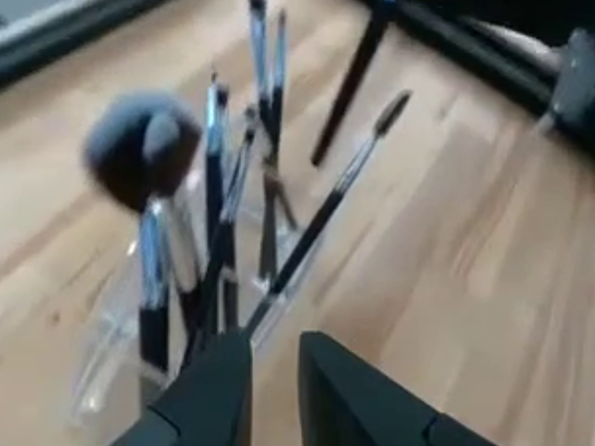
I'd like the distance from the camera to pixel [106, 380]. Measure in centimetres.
28 centimetres, roughly.
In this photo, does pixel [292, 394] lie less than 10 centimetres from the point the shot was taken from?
no
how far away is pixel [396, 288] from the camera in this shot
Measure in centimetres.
Pixel [396, 288] sits about 40 centimetres away.
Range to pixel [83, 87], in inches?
Roughly 16 inches from the viewpoint.
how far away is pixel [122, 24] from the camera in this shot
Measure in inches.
18 inches from the camera.
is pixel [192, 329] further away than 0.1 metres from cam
yes
